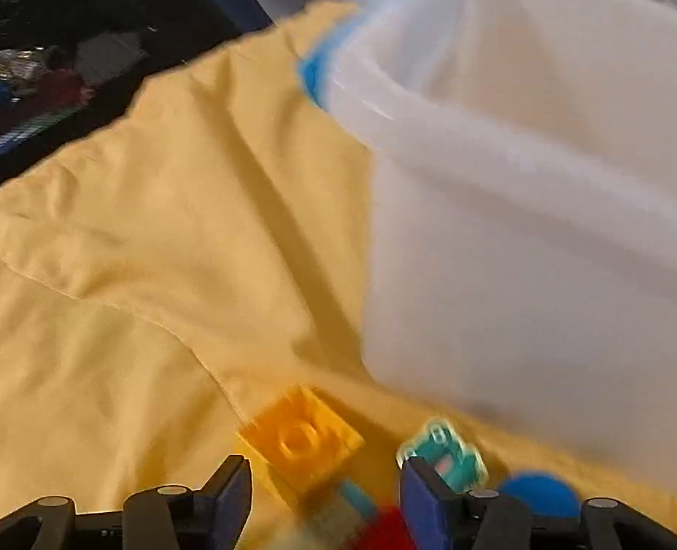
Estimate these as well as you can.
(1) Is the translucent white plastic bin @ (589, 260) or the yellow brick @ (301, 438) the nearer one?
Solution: The translucent white plastic bin, I think.
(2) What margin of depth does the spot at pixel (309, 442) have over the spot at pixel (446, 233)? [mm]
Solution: The gap is 34 mm.
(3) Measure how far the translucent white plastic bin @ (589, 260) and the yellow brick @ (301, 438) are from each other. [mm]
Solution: It's about 108 mm.
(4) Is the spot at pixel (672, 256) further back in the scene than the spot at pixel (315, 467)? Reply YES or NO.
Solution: NO.
